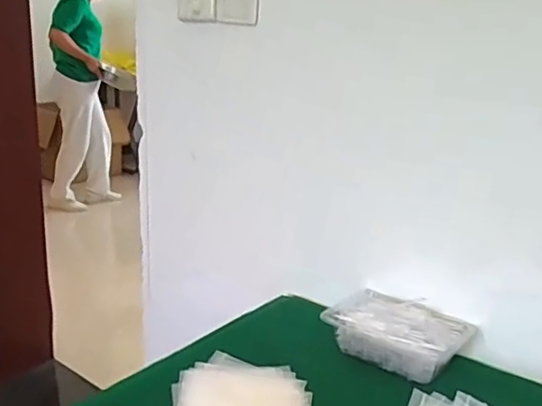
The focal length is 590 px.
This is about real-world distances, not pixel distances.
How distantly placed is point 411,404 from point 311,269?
1.158 ft

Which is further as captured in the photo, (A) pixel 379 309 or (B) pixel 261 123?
(B) pixel 261 123

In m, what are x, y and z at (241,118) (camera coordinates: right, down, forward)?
(-0.049, -0.139, 0.974)

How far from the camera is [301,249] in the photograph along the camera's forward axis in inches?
38.85

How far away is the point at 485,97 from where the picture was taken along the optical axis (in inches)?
34.48

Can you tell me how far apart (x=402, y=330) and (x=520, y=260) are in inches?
8.70

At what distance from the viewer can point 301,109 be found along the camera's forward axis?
0.96m

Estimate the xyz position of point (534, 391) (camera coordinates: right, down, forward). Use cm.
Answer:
(35.4, 25.3, 79.2)

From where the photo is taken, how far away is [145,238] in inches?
45.75

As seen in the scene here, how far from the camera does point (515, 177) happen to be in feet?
2.81

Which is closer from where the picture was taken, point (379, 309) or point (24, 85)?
point (379, 309)

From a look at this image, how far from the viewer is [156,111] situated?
106.5 cm

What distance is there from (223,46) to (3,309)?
1289 mm

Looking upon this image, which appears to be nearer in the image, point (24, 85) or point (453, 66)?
point (453, 66)

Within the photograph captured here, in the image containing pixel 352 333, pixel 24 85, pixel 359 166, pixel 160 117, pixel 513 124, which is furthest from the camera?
pixel 24 85

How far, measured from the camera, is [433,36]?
2.919 feet

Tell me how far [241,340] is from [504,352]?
1.195 feet

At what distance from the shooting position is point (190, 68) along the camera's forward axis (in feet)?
3.29

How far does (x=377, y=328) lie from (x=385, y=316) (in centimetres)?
3.4

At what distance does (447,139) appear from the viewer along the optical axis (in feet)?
2.96

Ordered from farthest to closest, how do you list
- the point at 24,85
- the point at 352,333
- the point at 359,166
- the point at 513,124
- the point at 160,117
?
1. the point at 24,85
2. the point at 160,117
3. the point at 359,166
4. the point at 513,124
5. the point at 352,333

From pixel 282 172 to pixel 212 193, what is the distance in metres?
0.13

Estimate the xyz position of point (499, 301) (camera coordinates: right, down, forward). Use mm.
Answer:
(327, 141, 846)
